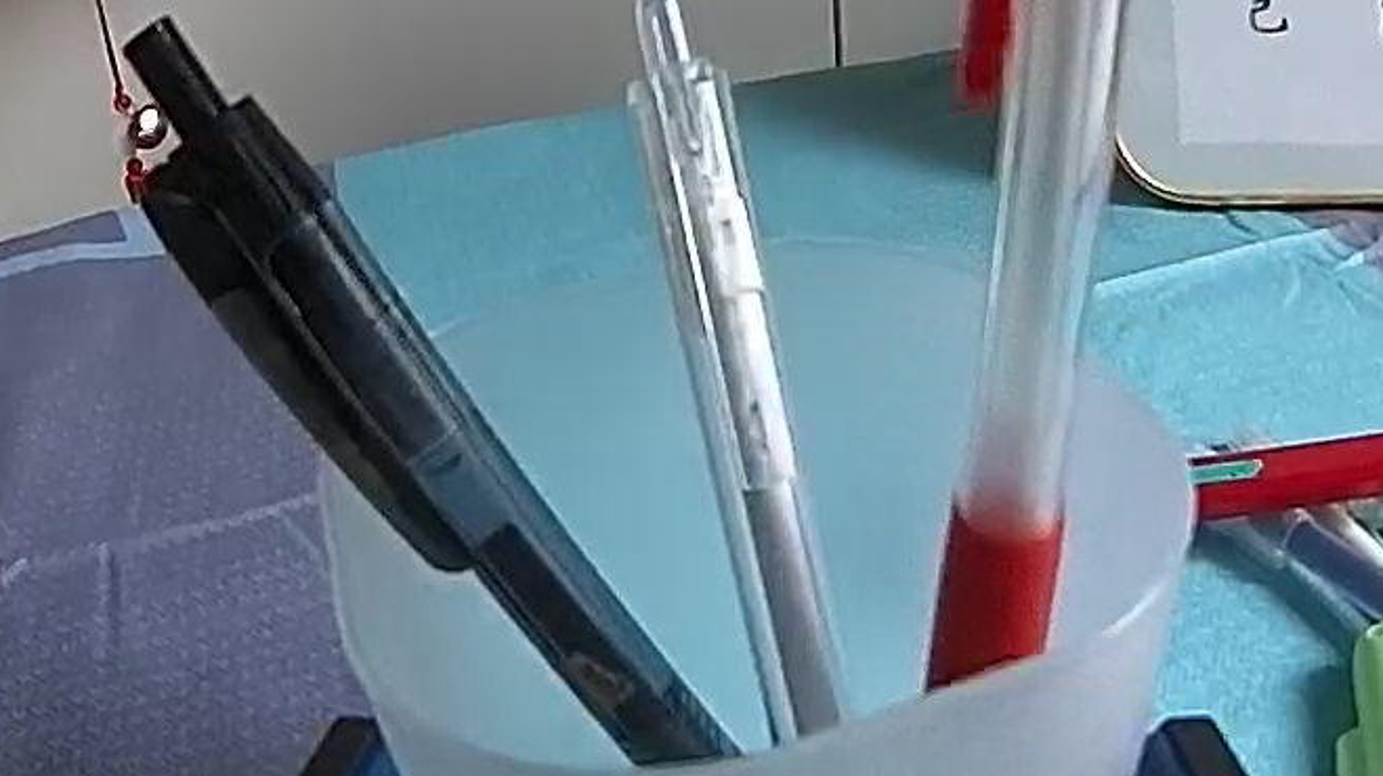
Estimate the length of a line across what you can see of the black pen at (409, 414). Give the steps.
Actual size: about 1.3 cm
Edge pixels: (337, 469), (458, 378)
Size in the image = sqrt((458 - 337)^2 + (469 - 378)^2) = 151 px
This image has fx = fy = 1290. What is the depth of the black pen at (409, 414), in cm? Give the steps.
Depth = focal length * actual size / size in the image = 1290 * 1.3 / 151 = 11.1 cm
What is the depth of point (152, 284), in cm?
34.2
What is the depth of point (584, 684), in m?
0.120
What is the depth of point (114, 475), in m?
0.265
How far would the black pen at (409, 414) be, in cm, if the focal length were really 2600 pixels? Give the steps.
Depth = focal length * actual size / size in the image = 2600 * 1.3 / 151 = 22.4 cm
